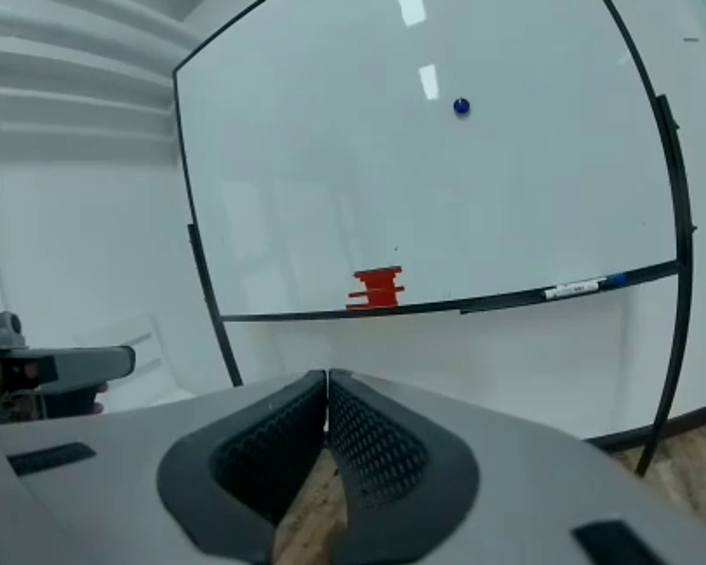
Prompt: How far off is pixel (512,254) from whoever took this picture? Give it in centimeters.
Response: ~45.5 cm

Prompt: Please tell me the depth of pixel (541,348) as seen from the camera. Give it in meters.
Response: ~0.753 m

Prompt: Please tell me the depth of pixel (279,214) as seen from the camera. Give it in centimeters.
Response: ~60.9 cm

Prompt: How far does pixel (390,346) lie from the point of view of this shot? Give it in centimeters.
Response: ~95.2 cm

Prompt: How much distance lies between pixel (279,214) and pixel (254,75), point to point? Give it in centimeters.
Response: ~38.4 cm

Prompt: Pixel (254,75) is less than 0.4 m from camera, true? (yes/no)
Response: No

